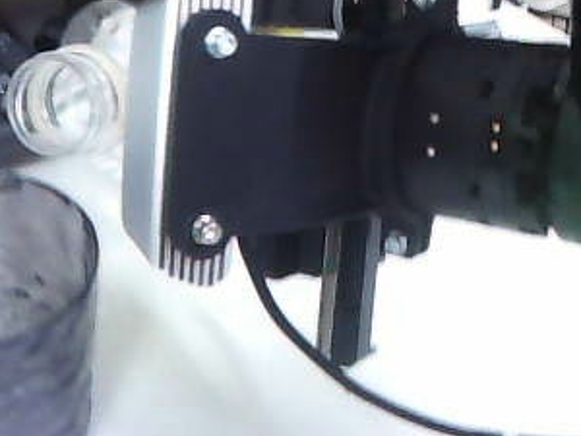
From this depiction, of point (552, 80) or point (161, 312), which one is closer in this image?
point (552, 80)

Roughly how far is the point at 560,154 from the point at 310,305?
0.194 meters

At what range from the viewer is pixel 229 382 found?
36.6 centimetres

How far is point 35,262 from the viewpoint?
0.320m

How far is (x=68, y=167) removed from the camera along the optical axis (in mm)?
446

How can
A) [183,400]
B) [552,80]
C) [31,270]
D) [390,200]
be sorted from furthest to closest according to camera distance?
[183,400], [31,270], [390,200], [552,80]

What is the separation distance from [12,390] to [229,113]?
4.57 inches

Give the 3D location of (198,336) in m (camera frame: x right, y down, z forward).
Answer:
(-0.039, 0.050, 0.380)

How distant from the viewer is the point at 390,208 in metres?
0.255

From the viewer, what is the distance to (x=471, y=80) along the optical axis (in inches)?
9.39

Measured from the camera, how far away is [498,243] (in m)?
0.453

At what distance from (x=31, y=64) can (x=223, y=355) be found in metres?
0.172

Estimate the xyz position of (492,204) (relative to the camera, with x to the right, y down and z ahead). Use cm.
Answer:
(5.5, -0.4, 24.3)

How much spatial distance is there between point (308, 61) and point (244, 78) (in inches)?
0.80

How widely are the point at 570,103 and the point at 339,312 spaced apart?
103mm

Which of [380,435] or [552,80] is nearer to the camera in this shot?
[552,80]

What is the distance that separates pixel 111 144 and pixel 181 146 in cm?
4.9

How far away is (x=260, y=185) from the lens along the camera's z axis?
0.717ft

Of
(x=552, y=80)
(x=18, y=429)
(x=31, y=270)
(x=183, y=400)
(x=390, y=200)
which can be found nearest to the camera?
(x=552, y=80)

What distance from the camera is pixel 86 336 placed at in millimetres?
283

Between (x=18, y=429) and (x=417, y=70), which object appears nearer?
(x=417, y=70)

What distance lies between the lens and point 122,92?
0.239 m

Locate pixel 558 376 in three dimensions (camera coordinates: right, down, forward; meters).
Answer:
(0.116, 0.069, 0.396)
